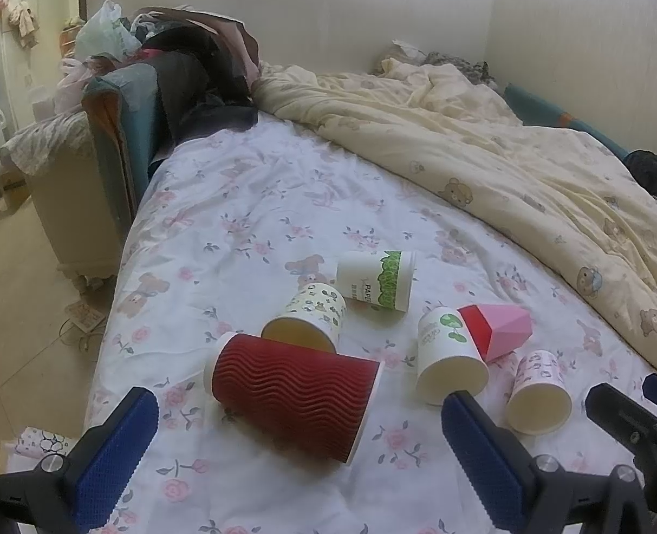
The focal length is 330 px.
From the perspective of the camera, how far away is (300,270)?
0.416 metres

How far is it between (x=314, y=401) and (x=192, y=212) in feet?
1.158

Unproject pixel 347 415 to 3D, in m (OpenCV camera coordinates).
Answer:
(0.014, 0.097, 0.204)

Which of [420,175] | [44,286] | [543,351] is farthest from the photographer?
[44,286]

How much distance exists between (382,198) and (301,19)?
125.1 centimetres

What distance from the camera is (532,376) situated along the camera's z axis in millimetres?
274

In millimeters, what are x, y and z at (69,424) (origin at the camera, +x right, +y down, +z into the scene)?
(-659, 391, 588)

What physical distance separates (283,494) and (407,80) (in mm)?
1417

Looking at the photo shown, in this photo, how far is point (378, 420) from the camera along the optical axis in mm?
280

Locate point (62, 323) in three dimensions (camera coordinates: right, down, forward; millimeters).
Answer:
(-838, 162, 796)

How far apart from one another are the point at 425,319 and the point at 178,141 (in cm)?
59.4

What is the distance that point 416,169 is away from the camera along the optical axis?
2.045 feet

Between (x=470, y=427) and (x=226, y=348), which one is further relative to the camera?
(x=226, y=348)

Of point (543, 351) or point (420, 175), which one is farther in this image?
point (420, 175)

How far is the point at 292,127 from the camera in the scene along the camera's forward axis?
0.836 m

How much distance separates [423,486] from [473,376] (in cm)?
10.9

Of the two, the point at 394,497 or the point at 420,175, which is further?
the point at 420,175

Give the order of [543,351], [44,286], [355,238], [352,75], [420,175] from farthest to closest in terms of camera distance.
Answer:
[352,75] → [44,286] → [420,175] → [355,238] → [543,351]

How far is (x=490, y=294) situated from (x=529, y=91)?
144.6 centimetres

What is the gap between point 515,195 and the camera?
549 mm

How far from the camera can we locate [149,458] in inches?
7.92

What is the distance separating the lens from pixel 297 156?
0.665m

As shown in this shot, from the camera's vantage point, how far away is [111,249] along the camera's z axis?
2.558ft
